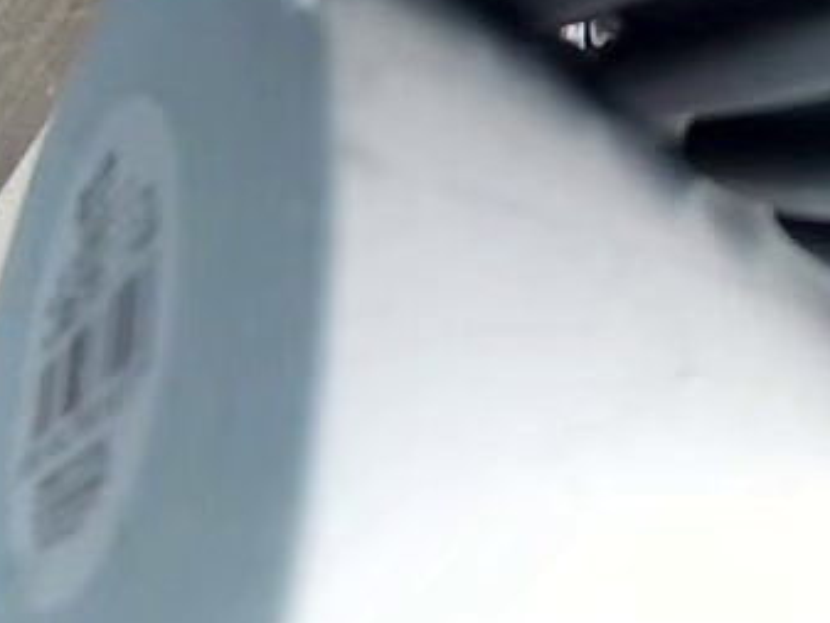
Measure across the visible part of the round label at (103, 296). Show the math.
Actual span ≈ 4.4 cm
Edges: (60, 605), (132, 100)
Span in pixels = √((132 − 60)² + (605 − 100)²) = 510 px
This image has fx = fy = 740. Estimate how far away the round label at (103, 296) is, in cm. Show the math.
Distance from the camera = focal length × actual span / span in pixels = 740 × 4.4 / 510 = 6.4 cm
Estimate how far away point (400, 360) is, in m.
0.048
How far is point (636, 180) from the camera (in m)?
0.063
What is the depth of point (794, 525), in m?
0.064
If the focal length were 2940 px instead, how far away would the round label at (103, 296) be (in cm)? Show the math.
Distance from the camera = focal length × actual span / span in pixels = 2940 × 4.4 / 510 = 25.4 cm
